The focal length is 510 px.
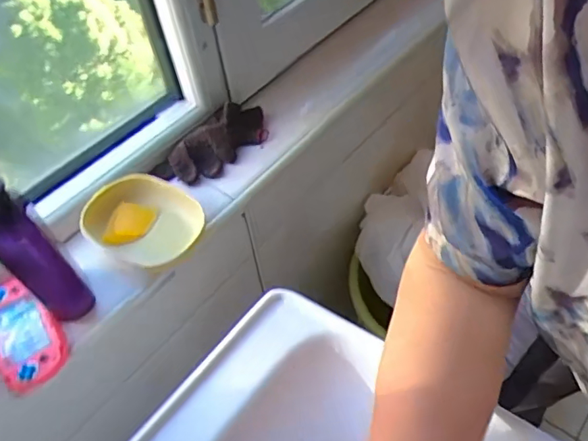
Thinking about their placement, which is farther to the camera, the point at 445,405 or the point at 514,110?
the point at 445,405

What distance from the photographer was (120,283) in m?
0.594

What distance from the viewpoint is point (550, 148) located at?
8.32 inches

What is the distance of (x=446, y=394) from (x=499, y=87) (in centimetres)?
17.9

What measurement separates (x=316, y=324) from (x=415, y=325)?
12.2 centimetres

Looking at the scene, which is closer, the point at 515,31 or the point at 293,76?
the point at 515,31

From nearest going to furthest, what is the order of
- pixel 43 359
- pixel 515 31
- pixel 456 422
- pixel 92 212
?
pixel 515 31 → pixel 456 422 → pixel 43 359 → pixel 92 212

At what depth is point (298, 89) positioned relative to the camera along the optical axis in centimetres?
86.8

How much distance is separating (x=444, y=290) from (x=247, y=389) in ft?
0.581

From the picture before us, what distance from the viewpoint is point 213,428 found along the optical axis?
38.5 centimetres

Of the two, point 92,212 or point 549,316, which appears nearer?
point 549,316

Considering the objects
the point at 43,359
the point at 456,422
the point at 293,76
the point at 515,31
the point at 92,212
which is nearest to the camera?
the point at 515,31

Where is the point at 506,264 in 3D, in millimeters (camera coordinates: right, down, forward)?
(127, 27, 300)

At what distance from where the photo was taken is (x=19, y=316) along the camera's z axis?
0.582 m

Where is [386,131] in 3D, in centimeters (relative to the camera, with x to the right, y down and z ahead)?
(18.5, -17.6, 101.1)

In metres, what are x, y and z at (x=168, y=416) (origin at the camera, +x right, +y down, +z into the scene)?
(-0.092, 0.144, 0.386)

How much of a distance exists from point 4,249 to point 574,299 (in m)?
0.473

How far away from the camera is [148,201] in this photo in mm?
668

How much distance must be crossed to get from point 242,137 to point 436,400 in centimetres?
50.5

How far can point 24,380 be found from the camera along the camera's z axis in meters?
0.538

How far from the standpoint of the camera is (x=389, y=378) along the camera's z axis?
0.313m

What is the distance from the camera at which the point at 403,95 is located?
0.946 meters

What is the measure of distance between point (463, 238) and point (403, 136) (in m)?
0.779
